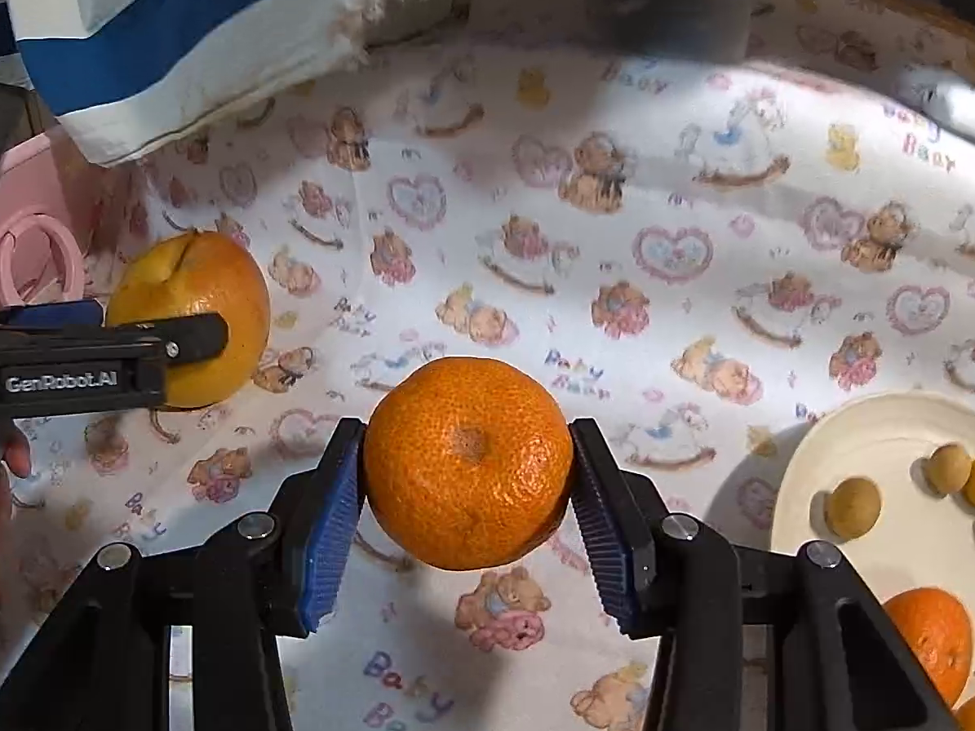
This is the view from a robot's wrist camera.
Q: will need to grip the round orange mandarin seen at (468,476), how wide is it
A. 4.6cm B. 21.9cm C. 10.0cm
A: A
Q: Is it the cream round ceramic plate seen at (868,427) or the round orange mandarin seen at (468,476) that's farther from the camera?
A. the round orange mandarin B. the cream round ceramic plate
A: B
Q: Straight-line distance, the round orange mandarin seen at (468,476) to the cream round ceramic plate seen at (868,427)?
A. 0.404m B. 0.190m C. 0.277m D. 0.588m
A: B
